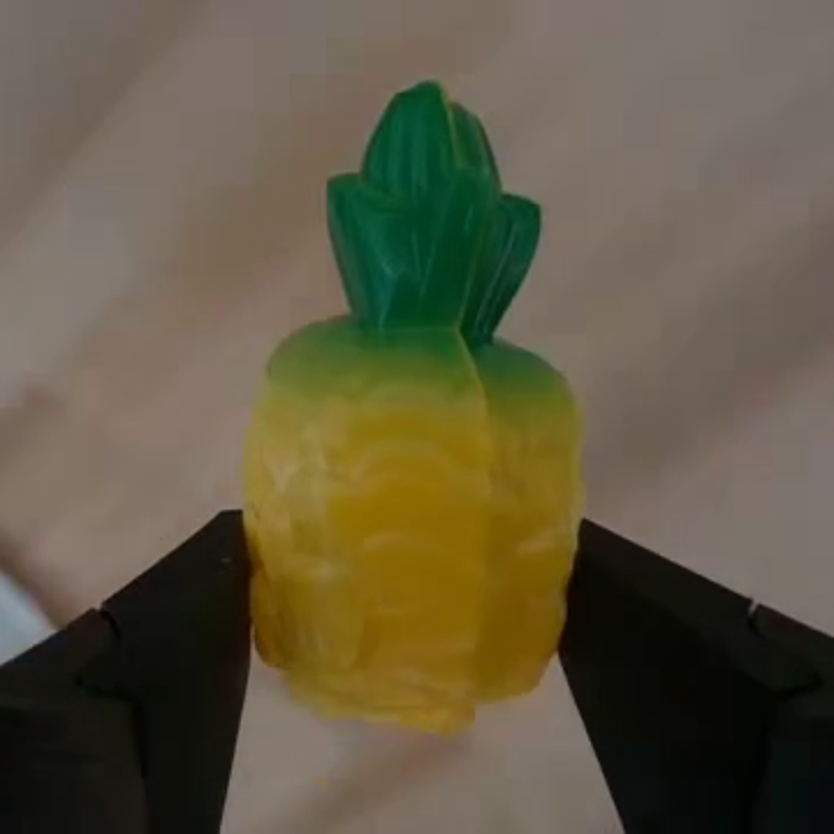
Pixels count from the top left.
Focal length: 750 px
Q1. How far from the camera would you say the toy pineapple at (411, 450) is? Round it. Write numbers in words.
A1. Three inches

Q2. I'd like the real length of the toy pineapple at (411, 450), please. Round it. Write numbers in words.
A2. Three inches

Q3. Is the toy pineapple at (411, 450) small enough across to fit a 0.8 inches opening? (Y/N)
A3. N

